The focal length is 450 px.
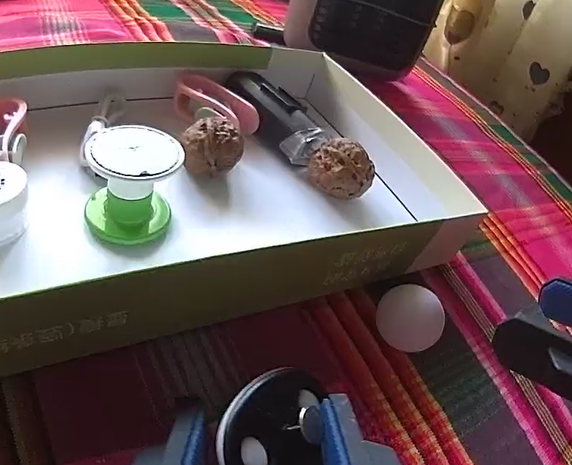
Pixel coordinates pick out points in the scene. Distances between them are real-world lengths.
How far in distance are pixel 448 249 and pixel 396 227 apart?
56 mm

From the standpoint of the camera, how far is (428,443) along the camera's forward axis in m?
0.140

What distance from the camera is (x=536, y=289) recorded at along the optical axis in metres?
0.233

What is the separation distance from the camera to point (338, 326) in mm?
165

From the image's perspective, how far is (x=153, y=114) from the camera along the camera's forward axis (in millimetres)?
221

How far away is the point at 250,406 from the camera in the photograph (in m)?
0.107

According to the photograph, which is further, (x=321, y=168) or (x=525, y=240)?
(x=525, y=240)

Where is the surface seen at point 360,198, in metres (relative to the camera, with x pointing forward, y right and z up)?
(0.226, 0.037, 0.017)

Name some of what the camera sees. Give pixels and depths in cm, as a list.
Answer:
- box (131, 319): 11.8 cm
- black disc (275, 448): 10.5 cm

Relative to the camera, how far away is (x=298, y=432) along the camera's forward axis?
0.358 feet

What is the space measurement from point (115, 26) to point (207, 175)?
0.193 metres

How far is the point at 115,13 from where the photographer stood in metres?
0.327

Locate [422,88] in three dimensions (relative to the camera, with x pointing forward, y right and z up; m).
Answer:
(0.413, 0.132, 0.143)

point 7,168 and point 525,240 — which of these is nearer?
point 7,168

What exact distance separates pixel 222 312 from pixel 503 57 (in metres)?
0.918

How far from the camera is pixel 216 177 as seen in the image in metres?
0.201

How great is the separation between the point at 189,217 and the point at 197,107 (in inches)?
2.88

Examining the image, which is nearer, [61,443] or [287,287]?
[61,443]
